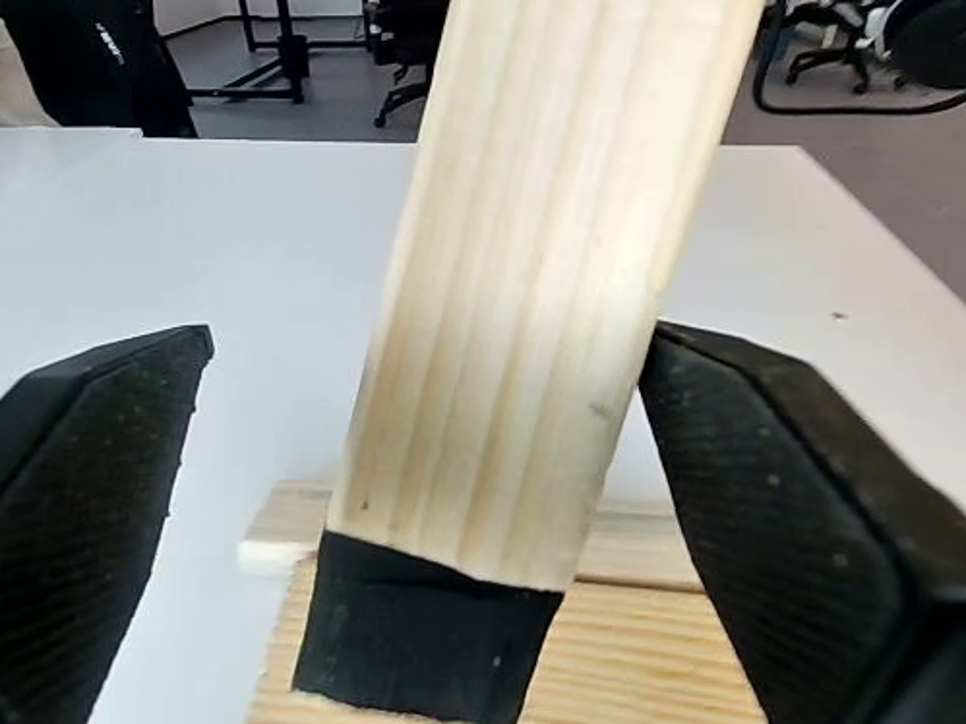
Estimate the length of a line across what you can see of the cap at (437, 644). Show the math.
True span ≈ 3.8 cm
Edge pixels: (308, 609), (532, 670)
Apparent span = √((532 - 308)² + (670 - 609)²) = 232 px
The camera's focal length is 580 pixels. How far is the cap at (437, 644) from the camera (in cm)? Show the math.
Depth = focal length × true span / apparent span = 580 × 3.8 / 232 = 9.5 cm
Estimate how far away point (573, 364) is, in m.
0.090
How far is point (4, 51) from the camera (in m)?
0.863
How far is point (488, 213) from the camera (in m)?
0.092
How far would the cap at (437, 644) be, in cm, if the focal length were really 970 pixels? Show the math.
Depth = focal length × true span / apparent span = 970 × 3.8 / 232 = 15.9 cm
